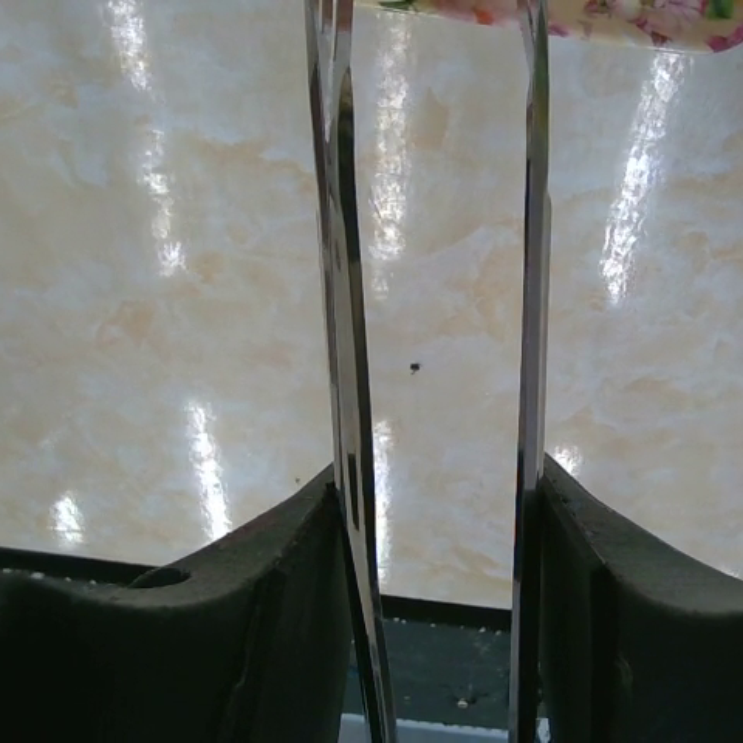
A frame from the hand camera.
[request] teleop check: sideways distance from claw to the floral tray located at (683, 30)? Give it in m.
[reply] right 0.074 meters
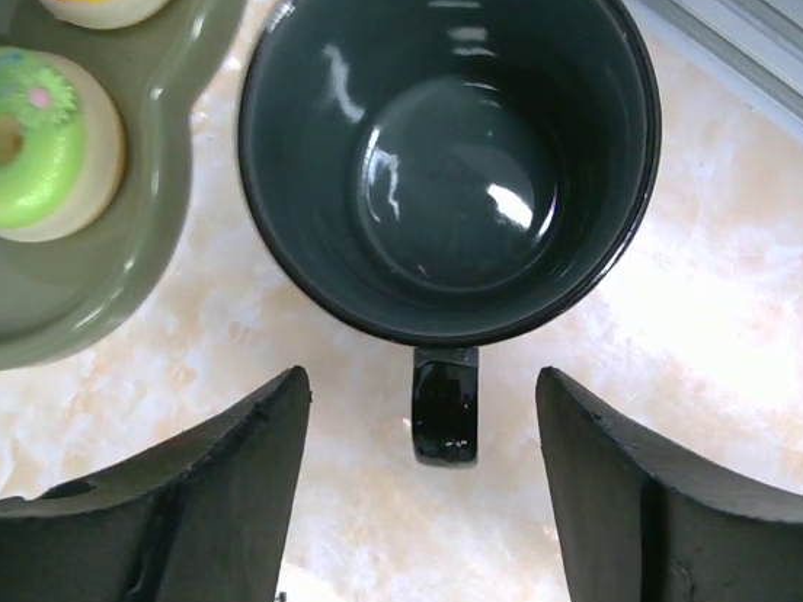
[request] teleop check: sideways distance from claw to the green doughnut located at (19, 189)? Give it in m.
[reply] left 0.140 meters
